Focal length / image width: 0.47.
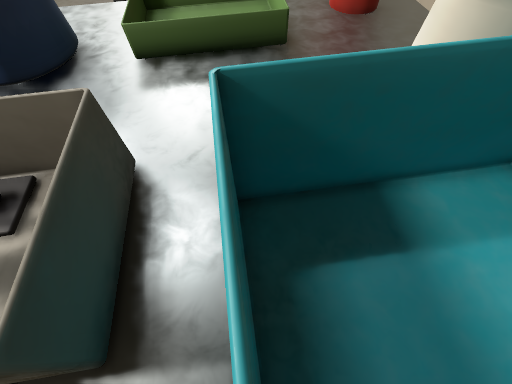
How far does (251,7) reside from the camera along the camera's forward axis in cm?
94.8

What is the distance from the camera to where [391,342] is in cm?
34.7

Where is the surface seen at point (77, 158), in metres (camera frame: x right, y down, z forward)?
(-0.246, -0.046, 0.345)

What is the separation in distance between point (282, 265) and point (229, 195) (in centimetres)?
26.7

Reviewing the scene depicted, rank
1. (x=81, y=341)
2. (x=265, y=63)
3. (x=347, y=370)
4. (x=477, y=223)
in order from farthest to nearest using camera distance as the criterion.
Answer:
1. (x=477, y=223)
2. (x=347, y=370)
3. (x=81, y=341)
4. (x=265, y=63)

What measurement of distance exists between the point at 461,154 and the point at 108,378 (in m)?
0.67

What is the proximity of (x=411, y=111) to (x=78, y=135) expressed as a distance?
470 mm

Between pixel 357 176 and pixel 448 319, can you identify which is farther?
pixel 357 176

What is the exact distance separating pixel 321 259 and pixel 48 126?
0.53 meters

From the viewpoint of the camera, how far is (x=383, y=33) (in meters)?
0.83

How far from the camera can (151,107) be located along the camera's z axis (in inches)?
25.57

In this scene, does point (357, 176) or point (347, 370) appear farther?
point (357, 176)

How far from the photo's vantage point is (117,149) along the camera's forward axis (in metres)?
0.47

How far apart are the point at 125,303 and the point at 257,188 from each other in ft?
0.92

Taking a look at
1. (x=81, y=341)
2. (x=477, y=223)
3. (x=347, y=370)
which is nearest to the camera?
(x=81, y=341)

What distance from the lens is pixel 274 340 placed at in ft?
1.15

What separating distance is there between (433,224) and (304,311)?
279 mm

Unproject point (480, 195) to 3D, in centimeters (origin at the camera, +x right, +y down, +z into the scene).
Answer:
(42.3, 0.7, 47.2)

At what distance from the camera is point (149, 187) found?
0.51 meters

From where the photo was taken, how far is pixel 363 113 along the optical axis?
1.116 feet

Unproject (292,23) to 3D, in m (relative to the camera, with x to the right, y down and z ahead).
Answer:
(0.129, -0.594, 0.883)

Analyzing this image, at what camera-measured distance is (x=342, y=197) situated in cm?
47.7

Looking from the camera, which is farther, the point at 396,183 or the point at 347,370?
the point at 396,183
